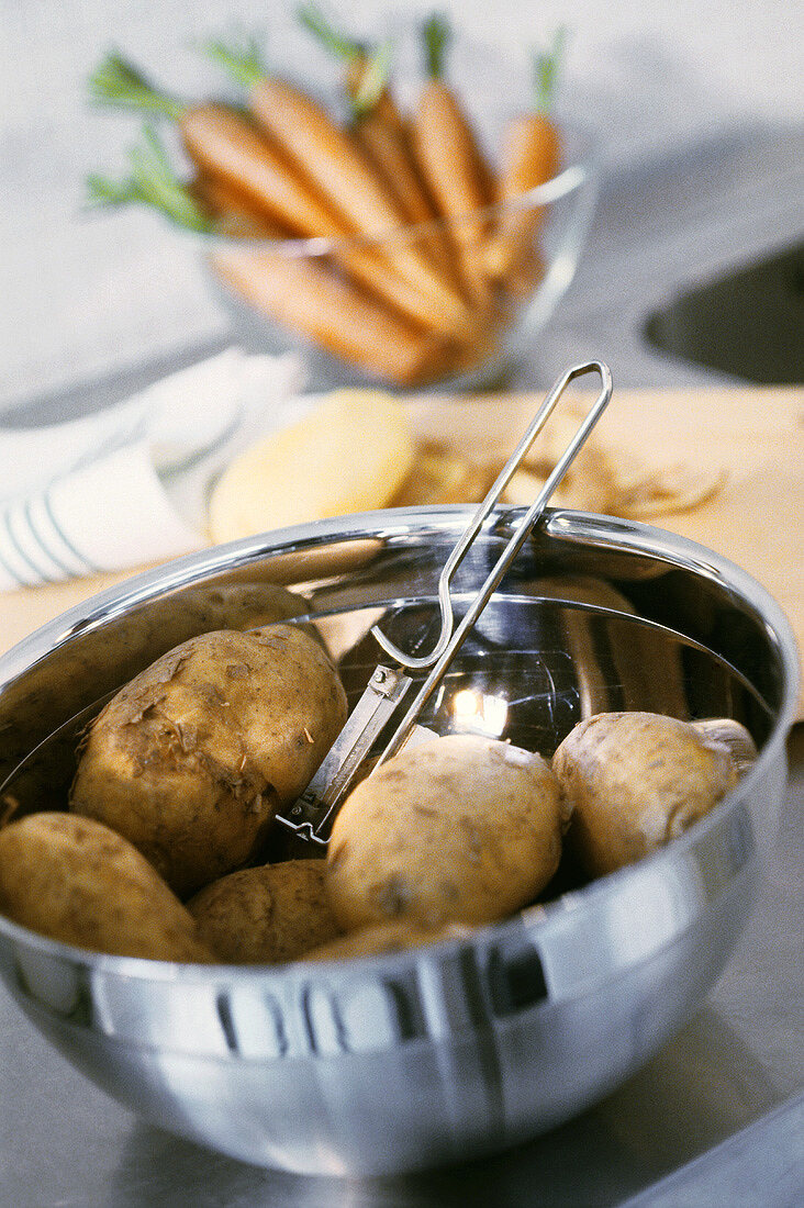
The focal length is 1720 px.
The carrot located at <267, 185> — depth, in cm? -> Approximately 85.8 cm.
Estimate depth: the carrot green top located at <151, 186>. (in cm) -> Approximately 86.5 cm.
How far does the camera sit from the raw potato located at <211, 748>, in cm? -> Approximately 53.5 cm.
